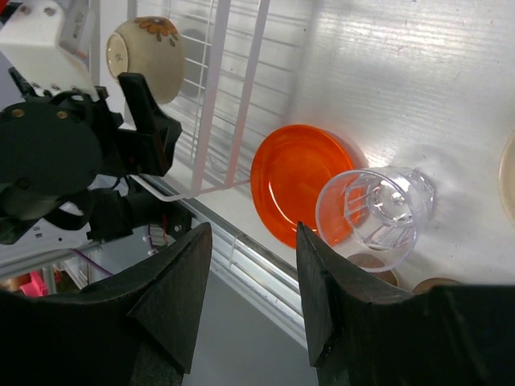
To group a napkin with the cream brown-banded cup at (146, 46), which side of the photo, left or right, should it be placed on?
left

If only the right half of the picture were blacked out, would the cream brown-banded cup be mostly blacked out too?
no

